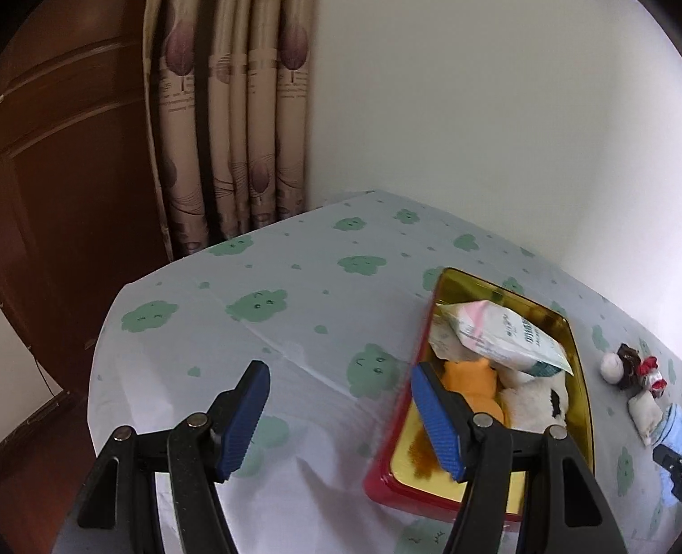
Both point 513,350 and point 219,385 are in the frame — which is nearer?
point 513,350

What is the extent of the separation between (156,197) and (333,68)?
0.526 m

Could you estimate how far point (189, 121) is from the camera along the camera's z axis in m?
0.459

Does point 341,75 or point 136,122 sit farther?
point 341,75

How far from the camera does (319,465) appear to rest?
151mm

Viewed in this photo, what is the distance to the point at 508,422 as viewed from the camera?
0.156 metres

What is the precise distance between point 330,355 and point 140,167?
547 millimetres

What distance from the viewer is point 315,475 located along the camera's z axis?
144 mm

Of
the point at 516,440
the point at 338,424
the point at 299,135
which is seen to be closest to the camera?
the point at 516,440

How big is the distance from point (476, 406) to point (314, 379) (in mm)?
126

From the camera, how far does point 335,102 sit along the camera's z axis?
60.4cm

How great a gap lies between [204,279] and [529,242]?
0.570 metres

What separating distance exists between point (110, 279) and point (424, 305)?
682mm

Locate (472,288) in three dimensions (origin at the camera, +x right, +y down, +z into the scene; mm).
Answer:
(147, 12, 284)

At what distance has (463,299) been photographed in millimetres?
295

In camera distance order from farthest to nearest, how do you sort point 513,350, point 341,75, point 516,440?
point 341,75
point 513,350
point 516,440

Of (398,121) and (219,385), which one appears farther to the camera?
(398,121)

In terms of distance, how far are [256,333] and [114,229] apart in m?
0.506

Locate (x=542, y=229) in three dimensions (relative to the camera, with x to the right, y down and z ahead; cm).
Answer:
(39.6, -9.8, 43.1)

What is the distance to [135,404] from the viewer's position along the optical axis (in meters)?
0.164

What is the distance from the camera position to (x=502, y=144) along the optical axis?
41.6 cm

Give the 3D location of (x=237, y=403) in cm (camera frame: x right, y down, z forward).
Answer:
(-3.4, 4.1, 7.9)

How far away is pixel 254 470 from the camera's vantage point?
13.8 centimetres
